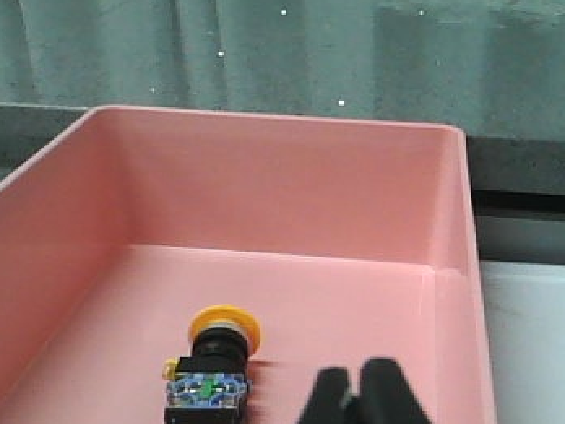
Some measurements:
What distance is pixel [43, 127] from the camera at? 559 mm
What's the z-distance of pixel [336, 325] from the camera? 479 mm
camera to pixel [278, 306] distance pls 497 mm
